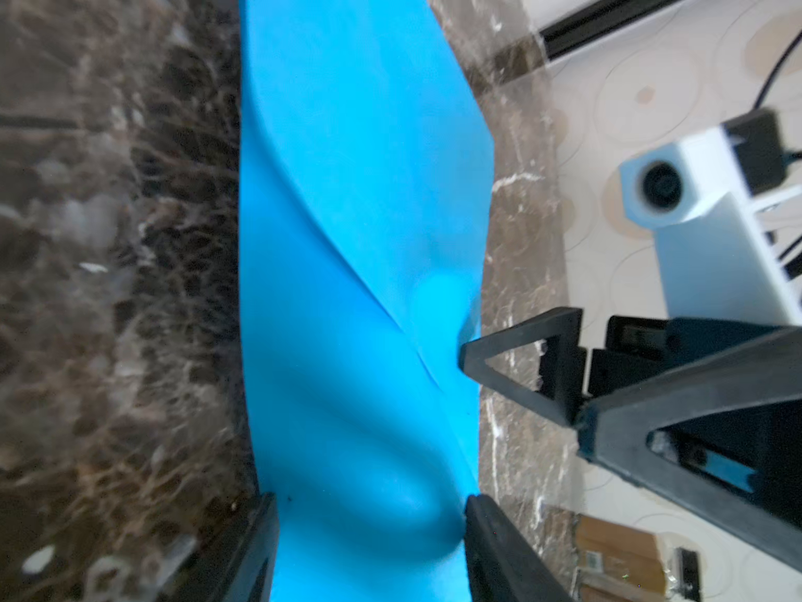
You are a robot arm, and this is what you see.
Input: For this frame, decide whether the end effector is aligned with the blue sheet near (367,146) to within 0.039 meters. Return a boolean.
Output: False
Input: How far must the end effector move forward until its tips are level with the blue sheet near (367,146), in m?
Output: 0.078
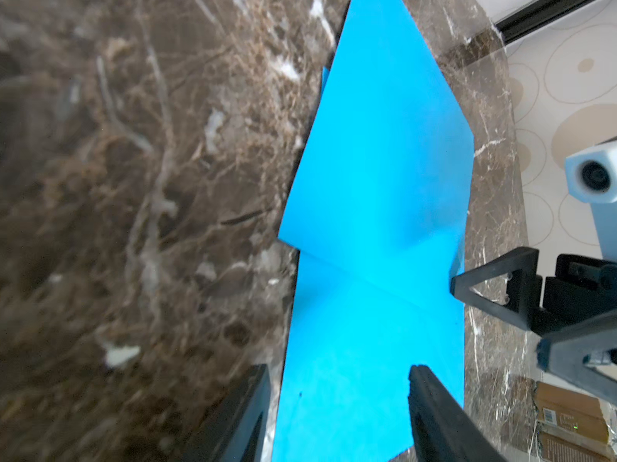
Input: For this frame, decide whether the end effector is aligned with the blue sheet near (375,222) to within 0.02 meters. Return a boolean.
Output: False
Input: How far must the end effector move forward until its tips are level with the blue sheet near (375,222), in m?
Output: 0.078
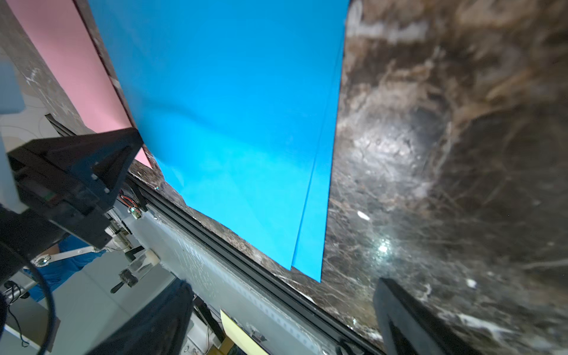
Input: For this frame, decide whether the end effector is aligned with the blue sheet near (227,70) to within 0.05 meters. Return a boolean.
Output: False
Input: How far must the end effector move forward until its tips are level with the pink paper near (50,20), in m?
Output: 0.179
